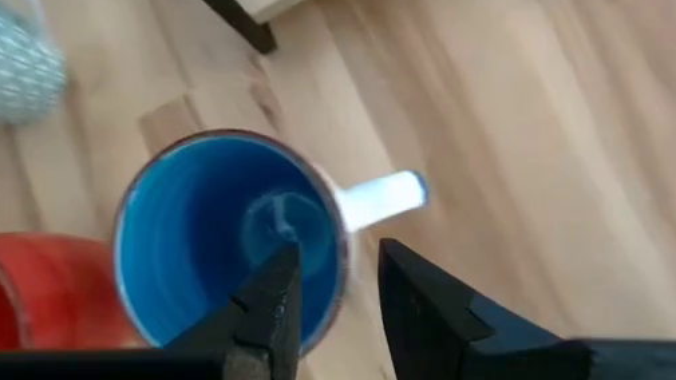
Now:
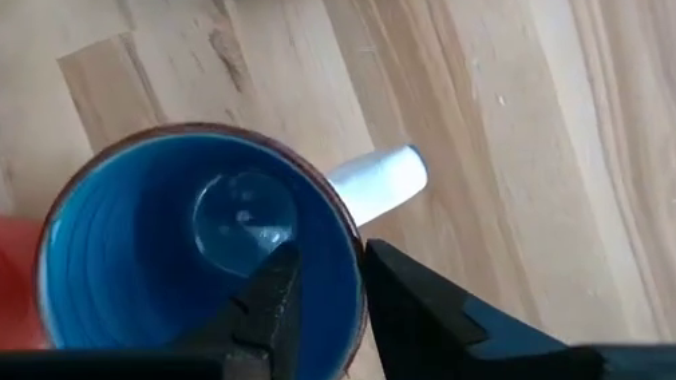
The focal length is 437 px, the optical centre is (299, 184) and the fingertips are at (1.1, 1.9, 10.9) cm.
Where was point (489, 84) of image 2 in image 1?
[490, 102]
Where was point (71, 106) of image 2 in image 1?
[146, 153]
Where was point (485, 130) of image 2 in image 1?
[492, 143]
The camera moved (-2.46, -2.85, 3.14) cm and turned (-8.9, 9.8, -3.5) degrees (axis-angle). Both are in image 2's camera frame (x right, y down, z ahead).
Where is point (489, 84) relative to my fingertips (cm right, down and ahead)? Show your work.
Same point in image 1: (490, 102)
Lens distortion: small
With the camera's turn undone = (490, 102) rotated by (8.9, -9.8, 3.5) degrees = (418, 46)
Parallax in x = 418 - 489 = -71 px
Pixels from centre = 418 - 299 = 119 px
Depth = (focal length · move right - pixels from centre · move ahead) / parallax = (437 · (-2.46) - 119 · 3.14) / (-71) = (-1075.02 - 373.66) / (-71) = -1448.68 / (-71) = 20.4 cm
Right of the camera = (x - centre x) · depth / focal length = (489 - 299) · 20.4 / 437 = 8.9 cm
Down from the camera = (y - centre y) · depth / focal length = (84 - 184) · 20.4 / 437 = -4.7 cm
From the fingertips = (right, down, depth) - fingertips = (8.9, -4.7, 20.4) - (1.1, 1.9, 10.9) = (7.8, -6.6, 9.5) cm
Would closing now pinch that exact spot? no
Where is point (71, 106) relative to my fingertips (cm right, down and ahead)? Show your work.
Same point in image 1: (146, 153)
Lens distortion: small
With the camera's turn undone = (146, 153) rotated by (8.9, -9.8, 3.5) degrees = (55, 65)
Parallax in y = 65 - 106 = -41 px
Pixels from centre = 65 - 184 = -119 px
Depth = (focal length · move down - pixels from centre · move ahead) / parallax = (437 · (-2.85) - (-119) · 3.14) / (-41) = (-1245.45 - (-373.66)) / (-41) = -871.79 / (-41) = 21.3 cm
Right of the camera = (x - centre x) · depth / focal length = (71 - 299) · 21.3 / 437 = -11.1 cm
Down from the camera = (y - centre y) · depth / focal length = (106 - 184) · 21.3 / 437 = -3.8 cm
From the fingertips = (right, down, depth) - fingertips = (-11.1, -3.8, 21.3) - (1.1, 1.9, 10.9) = (-12.2, -5.7, 10.4) cm
Would closing now pinch that exact spot? no
